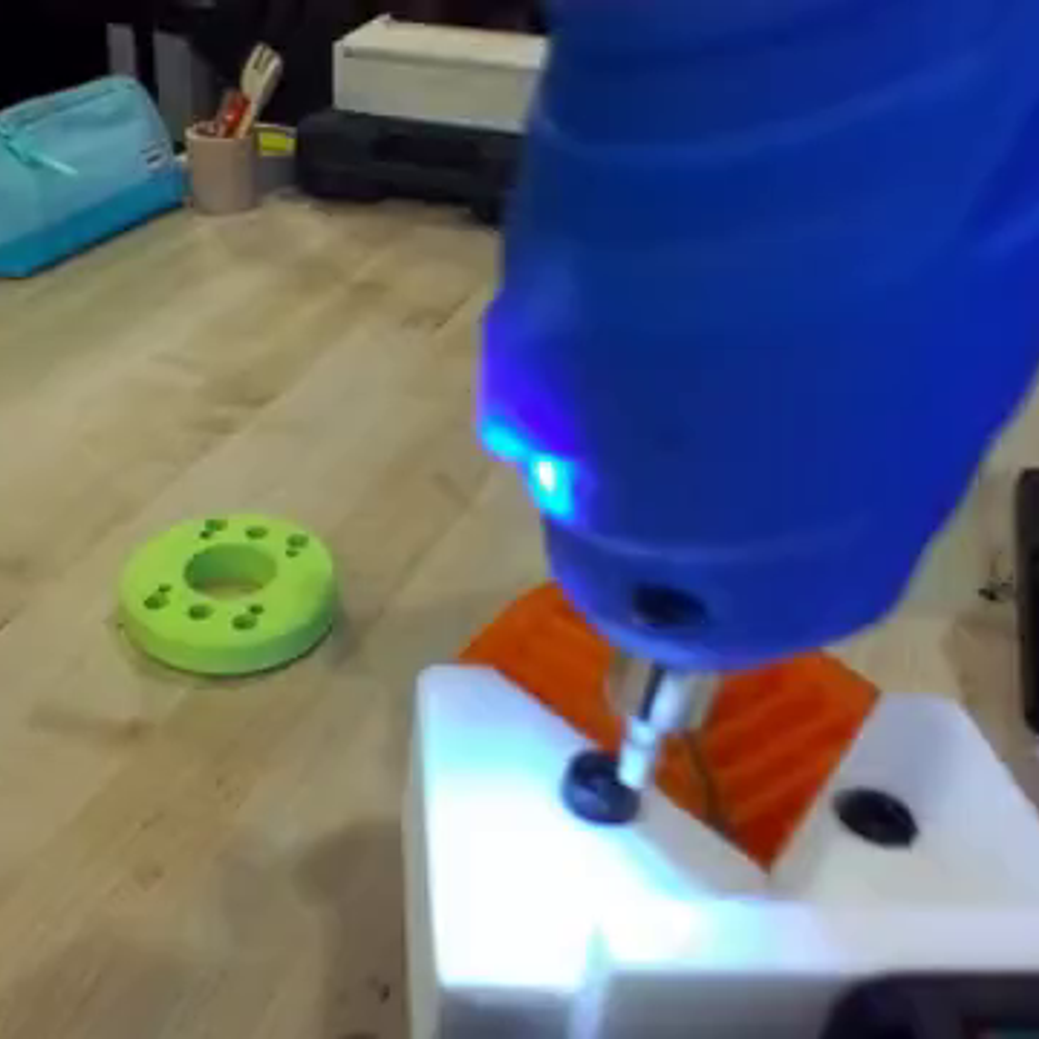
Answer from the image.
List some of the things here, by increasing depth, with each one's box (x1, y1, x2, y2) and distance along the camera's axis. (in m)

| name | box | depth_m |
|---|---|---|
| green plastic ring | [118, 514, 338, 675] | 0.443 |
| black case | [294, 110, 520, 225] | 0.851 |
| white box | [335, 17, 545, 133] | 0.855 |

